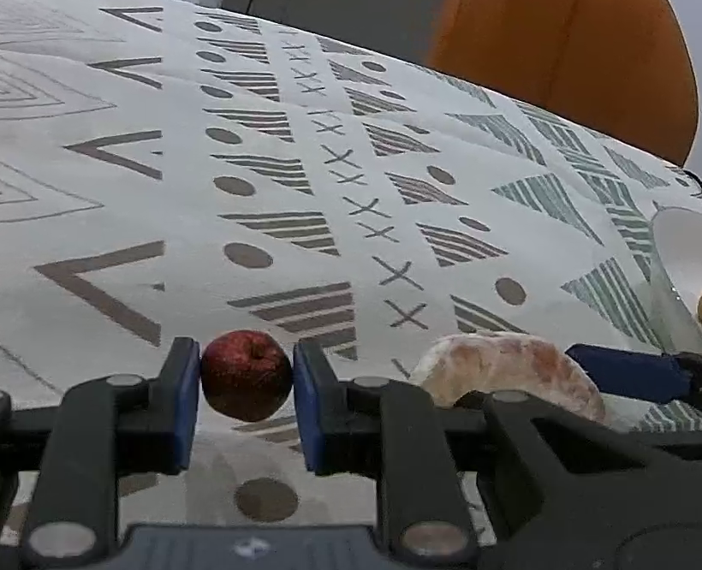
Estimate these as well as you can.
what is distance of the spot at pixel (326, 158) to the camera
32.4 cm
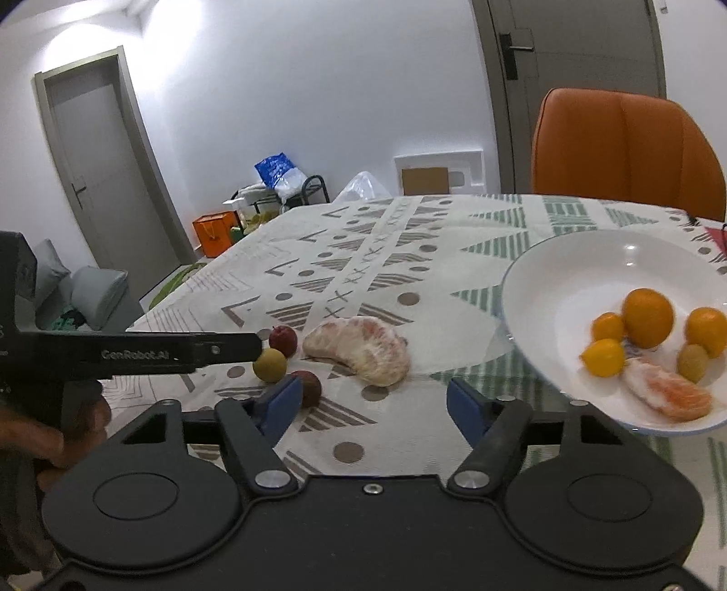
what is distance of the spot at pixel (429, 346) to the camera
24.1 cm
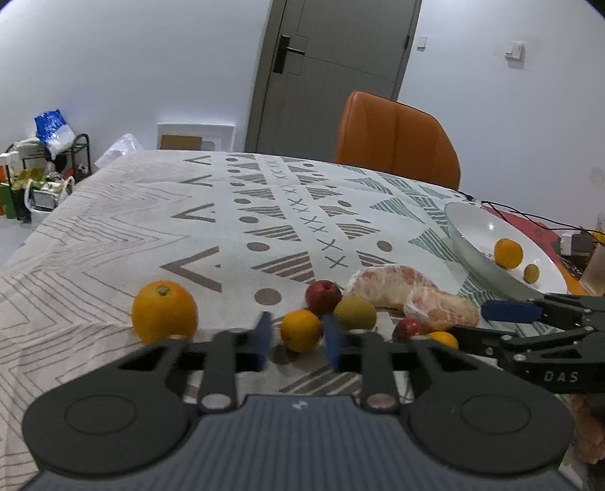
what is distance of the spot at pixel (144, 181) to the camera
30.0 cm
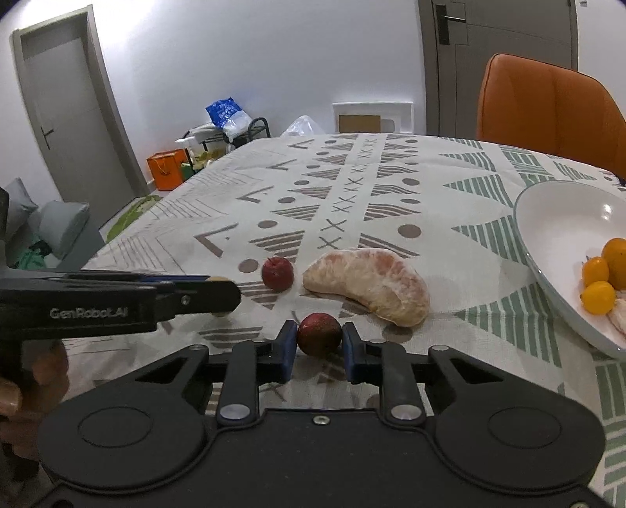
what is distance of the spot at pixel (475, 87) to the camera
118.1 cm
